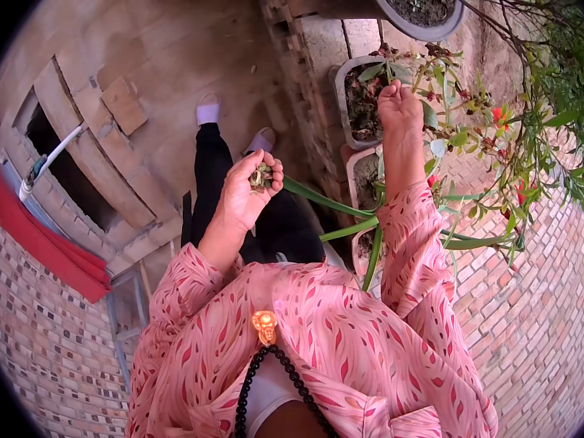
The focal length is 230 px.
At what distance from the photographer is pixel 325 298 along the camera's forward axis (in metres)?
0.231

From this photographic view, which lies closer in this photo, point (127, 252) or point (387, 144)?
point (387, 144)

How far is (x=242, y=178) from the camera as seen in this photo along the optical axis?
28.2 cm

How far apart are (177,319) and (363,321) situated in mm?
234

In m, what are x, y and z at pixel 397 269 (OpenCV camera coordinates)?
(0.139, 0.067, 0.271)

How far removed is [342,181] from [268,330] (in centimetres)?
68.1

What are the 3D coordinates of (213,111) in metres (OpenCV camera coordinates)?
(-0.313, -0.415, 0.767)

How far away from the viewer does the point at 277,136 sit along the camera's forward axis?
1002 millimetres

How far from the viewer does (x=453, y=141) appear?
28.1cm

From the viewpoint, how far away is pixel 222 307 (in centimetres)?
21.0

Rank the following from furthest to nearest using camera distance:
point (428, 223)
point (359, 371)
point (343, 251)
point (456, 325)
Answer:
point (343, 251), point (428, 223), point (456, 325), point (359, 371)

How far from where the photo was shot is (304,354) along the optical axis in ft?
0.562

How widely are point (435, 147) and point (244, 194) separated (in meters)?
0.286

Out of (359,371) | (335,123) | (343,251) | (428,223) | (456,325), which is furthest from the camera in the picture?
(343,251)

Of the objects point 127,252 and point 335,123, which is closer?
point 335,123

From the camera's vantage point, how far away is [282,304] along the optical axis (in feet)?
0.700

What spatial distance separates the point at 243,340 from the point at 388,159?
27.9 cm

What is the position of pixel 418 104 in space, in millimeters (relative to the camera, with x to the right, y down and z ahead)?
(180, -168, 257)

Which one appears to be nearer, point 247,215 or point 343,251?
point 247,215

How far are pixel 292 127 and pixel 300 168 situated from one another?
0.242m

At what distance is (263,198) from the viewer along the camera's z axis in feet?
1.076

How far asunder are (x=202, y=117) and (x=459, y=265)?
1.368m

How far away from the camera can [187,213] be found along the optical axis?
49.8cm
